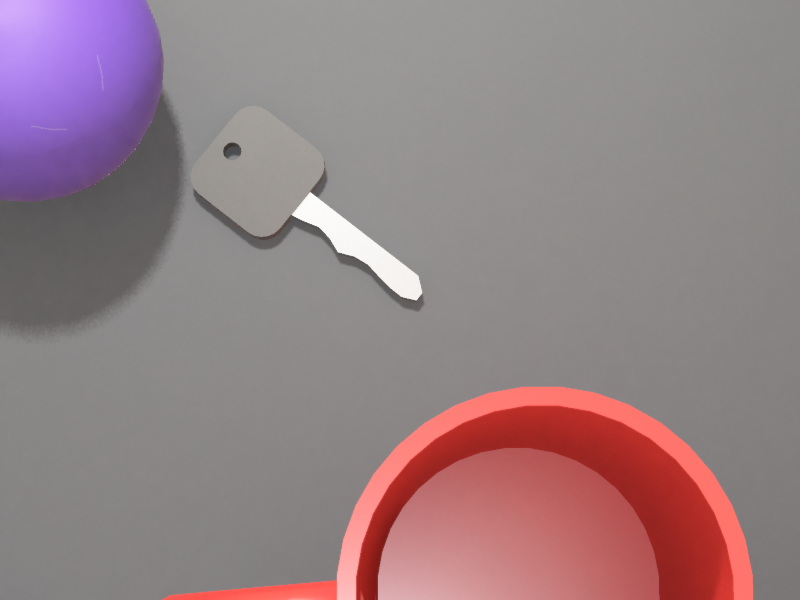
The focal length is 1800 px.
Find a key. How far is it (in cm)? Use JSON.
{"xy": [284, 192], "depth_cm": 39.4}
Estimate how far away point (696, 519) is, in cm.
30.5
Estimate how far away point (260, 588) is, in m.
0.300
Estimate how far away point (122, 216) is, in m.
0.398
